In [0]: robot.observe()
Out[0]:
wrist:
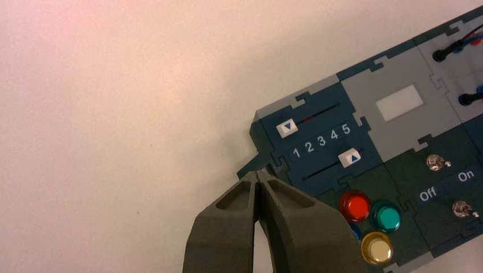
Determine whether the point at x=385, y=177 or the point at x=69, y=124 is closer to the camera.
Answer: the point at x=385, y=177
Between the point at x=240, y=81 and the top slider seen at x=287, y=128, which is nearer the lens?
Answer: the top slider seen at x=287, y=128
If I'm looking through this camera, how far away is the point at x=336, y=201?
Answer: 25.6 cm
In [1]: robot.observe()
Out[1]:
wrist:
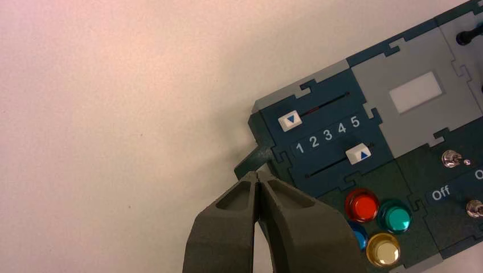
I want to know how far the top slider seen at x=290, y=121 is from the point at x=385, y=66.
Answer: 11.4 cm
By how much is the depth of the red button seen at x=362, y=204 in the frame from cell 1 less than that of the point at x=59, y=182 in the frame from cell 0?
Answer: 11.6 cm
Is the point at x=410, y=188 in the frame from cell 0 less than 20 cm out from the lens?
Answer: nope
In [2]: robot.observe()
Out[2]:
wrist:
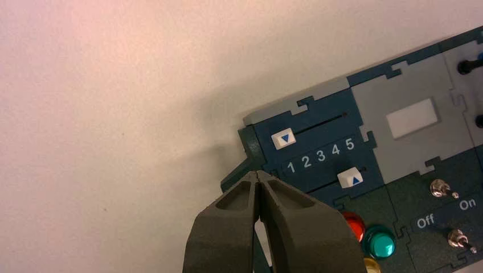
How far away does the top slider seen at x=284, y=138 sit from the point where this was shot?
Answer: 21.1 cm
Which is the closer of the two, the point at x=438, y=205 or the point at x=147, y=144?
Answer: the point at x=438, y=205
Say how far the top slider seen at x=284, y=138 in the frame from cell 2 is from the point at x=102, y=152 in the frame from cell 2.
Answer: 22.4 cm
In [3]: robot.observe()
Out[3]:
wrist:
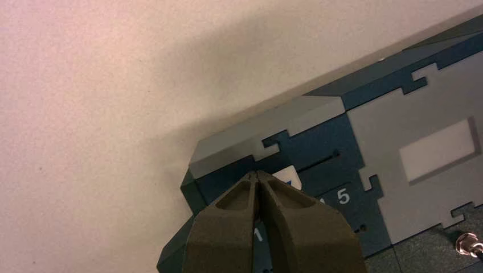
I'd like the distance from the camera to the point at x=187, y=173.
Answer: 15.9 cm
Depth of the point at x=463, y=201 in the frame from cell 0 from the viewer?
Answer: 25.7 cm
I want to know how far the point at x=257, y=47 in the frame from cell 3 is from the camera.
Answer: 21.9 cm
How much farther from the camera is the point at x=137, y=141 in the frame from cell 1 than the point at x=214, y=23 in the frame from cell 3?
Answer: 10.9 cm
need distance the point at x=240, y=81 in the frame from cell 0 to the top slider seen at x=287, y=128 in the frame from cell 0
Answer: 14.0 cm
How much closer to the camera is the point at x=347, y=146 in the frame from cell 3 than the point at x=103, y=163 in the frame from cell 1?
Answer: 17.0 cm
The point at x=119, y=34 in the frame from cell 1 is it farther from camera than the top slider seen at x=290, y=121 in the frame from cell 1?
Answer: yep
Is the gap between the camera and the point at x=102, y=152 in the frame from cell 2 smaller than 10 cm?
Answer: nope
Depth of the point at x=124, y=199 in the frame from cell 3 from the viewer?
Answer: 23.3 cm
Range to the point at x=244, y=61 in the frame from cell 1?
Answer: 32.7 cm
